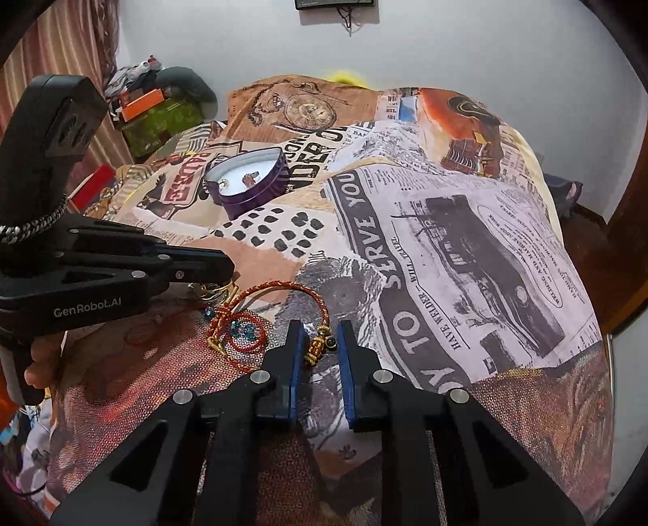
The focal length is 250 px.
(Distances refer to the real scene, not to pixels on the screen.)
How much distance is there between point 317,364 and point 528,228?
23.8 centimetres

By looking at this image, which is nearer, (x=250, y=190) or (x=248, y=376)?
(x=248, y=376)

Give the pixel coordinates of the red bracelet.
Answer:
(259, 300)

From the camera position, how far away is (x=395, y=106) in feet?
1.867

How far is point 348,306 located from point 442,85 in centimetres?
140.6

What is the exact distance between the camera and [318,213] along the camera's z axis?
0.190 meters

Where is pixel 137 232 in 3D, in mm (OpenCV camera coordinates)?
(-121, -24, 137)

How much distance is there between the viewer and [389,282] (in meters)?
0.148

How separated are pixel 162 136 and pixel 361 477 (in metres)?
1.460

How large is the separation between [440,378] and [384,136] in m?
0.343

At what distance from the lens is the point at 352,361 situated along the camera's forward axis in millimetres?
87

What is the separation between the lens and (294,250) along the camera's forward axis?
0.165m

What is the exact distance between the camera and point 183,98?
3.943 feet

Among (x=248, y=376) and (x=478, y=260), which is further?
(x=478, y=260)

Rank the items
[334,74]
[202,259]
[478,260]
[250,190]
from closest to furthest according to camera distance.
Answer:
[202,259]
[478,260]
[250,190]
[334,74]

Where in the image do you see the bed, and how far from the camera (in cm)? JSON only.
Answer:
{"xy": [465, 251], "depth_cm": 17.4}

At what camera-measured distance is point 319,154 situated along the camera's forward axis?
1.047 feet

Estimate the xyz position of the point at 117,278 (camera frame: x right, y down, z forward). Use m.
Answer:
(-0.085, 0.005, 0.082)

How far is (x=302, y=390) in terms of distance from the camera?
0.318 feet
